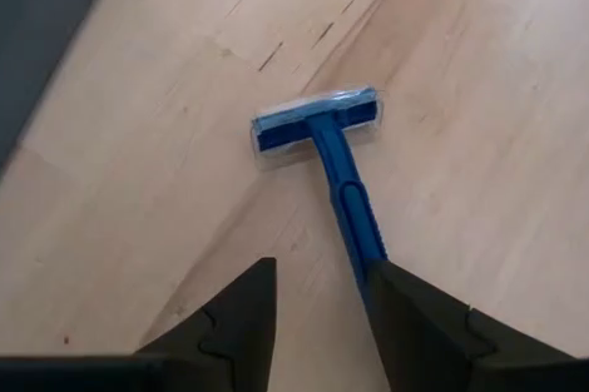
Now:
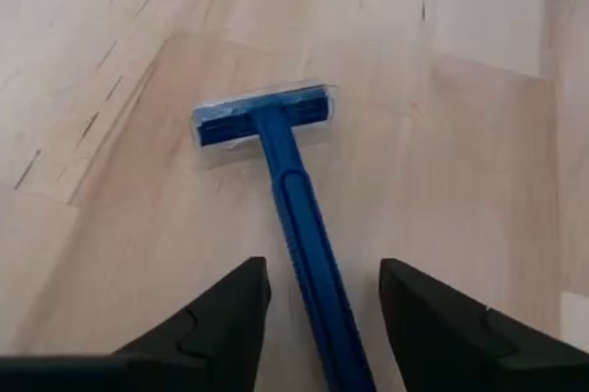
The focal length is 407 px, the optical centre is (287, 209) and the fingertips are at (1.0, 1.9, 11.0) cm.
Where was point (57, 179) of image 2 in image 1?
[292, 72]
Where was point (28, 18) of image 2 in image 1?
out of view
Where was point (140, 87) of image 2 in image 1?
[374, 7]
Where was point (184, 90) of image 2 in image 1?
[409, 23]
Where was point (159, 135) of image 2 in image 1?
[384, 55]
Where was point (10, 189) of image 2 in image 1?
[255, 70]
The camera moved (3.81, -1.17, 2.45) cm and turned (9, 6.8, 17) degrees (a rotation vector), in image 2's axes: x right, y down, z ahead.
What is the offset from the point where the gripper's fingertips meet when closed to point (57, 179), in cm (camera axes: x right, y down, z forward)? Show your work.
In image 1: (292, 72)
Lens distortion: small
Corrected for the turn = (292, 72) rotated by (-9, -6.8, -17) degrees = (215, 150)
Disparity in x = 215 − 57 = 158 px
Pixels from centre = 215 − 287 = -72 px
Depth = (focal length × move right − pixels from centre × move ahead) ÷ disparity = (407 × 3.81 − (-72) × 2.45) ÷ 158 = (1550.67 − (-176.4)) ÷ 158 = 1727.07 ÷ 158 = 10.9 cm
Right of the camera = (x − centre x) × depth ÷ focal length = (57 − 287) × 10.9 ÷ 407 = -6.2 cm
Down from the camera = (y − centre y) × depth ÷ focal length = (179 − 209) × 10.9 ÷ 407 = -0.8 cm
Offset = (right, down, depth) − fingertips = (-6.2, -0.8, 10.9) − (1.0, 1.9, 11.0) = (-7.2, -2.7, -0.1) cm
Would the fingertips close on that exact spot? no
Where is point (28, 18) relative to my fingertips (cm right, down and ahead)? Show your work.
In image 1: out of view, so can't triangulate
Estimated depth ≈ 12.6 cm
Right of the camera = (x − centre x) × depth ÷ focal length = (28 − 287) × 12.6 ÷ 407 = -8.0 cm
Down from the camera = (y − centre y) × depth ÷ focal length = (18 − 209) × 12.6 ÷ 407 = -5.9 cm
Offset = (right, down, depth) − fingertips = (-8.0, -5.9, 12.6) − (1.0, 1.9, 11.0) = (-9.0, -7.8, 1.6) cm
Would the fingertips close on that exact spot? no
